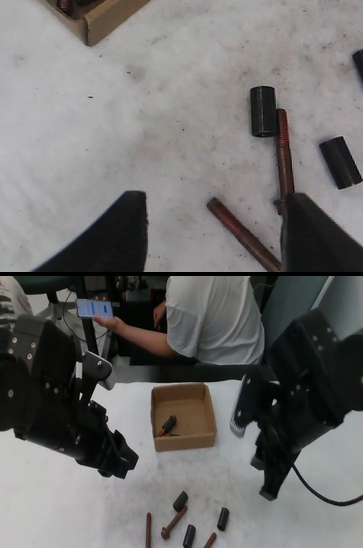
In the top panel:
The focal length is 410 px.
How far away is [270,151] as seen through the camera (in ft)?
0.93

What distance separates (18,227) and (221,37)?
7.25 inches

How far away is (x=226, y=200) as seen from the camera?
0.893 ft

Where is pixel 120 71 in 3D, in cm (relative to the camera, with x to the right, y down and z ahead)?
(-4.2, -4.5, 28.4)

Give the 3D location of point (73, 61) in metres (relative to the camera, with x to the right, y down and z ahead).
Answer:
(-0.074, -0.051, 0.282)

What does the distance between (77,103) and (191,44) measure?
0.297ft

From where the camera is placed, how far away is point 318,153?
0.944ft

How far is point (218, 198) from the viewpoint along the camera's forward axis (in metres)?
0.27

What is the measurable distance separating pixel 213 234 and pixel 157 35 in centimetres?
14.4

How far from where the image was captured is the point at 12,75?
275 mm

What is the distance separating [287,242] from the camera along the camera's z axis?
113 millimetres

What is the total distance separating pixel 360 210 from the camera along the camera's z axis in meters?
0.28

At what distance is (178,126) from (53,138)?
8.0 centimetres

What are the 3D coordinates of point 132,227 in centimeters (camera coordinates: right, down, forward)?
(-1.2, 2.2, 10.3)

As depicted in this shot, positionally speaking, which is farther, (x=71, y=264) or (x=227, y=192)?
(x=227, y=192)

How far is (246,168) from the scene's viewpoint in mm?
279

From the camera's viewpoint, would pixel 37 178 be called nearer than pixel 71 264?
No

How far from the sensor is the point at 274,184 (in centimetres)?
27.9

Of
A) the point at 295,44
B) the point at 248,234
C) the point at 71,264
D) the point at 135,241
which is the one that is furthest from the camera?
the point at 295,44

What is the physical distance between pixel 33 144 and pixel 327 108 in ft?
0.67

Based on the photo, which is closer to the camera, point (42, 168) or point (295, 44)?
point (42, 168)

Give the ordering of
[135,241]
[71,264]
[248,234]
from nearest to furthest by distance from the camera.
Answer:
1. [71,264]
2. [135,241]
3. [248,234]

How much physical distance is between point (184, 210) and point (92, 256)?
0.19 m
